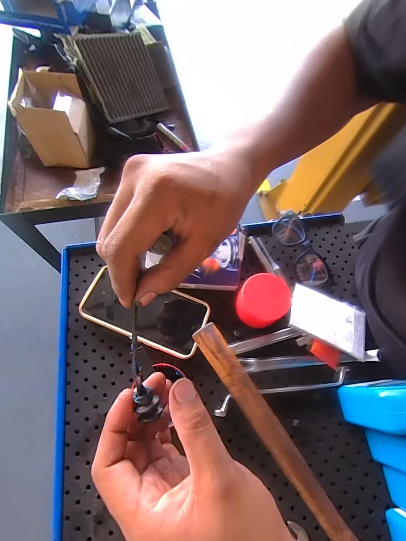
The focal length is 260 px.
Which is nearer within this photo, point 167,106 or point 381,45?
point 381,45

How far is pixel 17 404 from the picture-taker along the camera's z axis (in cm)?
129.0

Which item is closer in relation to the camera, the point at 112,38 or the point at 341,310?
the point at 341,310

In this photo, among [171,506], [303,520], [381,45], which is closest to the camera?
[171,506]

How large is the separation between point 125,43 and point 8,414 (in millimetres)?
1562

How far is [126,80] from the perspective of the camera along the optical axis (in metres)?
0.662

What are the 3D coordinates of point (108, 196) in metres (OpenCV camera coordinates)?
(-0.218, -0.170, 0.605)

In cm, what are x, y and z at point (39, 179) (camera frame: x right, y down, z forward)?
(-38.9, -21.8, 62.7)

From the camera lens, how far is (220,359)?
31.8cm

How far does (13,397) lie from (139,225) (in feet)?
5.302

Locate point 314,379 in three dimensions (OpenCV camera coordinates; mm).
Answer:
(147, 142, 344)

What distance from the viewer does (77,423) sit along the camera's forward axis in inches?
12.36

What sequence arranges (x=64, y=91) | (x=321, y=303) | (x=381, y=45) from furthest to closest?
1. (x=64, y=91)
2. (x=321, y=303)
3. (x=381, y=45)

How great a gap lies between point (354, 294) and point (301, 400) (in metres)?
0.177

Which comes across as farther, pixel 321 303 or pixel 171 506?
pixel 321 303

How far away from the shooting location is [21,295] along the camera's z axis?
155.6 centimetres

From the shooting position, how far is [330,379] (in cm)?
34.3

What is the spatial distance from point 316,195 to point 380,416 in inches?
41.72

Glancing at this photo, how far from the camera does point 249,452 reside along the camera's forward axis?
0.651 ft

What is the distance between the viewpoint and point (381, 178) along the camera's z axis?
2.811ft

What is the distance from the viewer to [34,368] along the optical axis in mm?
1416

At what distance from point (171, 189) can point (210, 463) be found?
16.0cm

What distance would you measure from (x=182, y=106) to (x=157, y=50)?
0.142 metres
